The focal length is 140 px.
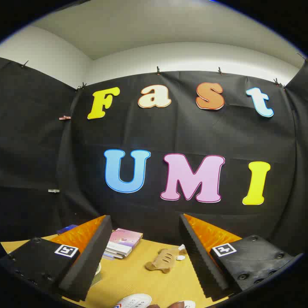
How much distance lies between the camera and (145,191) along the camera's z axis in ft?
2.71

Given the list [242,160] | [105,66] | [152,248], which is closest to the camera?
[152,248]

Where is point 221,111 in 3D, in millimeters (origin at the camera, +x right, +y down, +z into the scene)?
(418, -307, 771)

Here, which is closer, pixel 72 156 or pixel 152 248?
pixel 152 248

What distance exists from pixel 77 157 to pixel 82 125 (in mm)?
321

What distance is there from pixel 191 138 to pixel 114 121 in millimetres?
559

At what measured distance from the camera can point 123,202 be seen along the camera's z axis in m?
0.86

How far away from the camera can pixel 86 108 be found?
111.1 centimetres

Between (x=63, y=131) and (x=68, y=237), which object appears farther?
(x=63, y=131)

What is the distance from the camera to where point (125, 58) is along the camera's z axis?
1.20m

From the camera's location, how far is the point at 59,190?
98.2 cm

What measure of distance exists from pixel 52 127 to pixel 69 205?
2.599 feet

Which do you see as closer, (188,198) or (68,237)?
(68,237)

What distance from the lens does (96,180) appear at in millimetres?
946

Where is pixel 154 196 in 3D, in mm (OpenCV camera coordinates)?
(0, 295, 806)

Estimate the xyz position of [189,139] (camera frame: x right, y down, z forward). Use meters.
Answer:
(0.207, -0.100, 0.803)

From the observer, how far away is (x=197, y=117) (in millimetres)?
809

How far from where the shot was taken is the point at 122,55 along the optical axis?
1.23m

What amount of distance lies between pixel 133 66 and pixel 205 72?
711 mm

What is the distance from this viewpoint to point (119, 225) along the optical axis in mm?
840

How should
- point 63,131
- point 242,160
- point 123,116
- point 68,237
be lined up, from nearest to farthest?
point 68,237 → point 242,160 → point 123,116 → point 63,131

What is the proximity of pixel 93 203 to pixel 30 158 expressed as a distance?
0.66 meters

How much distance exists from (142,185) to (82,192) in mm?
530
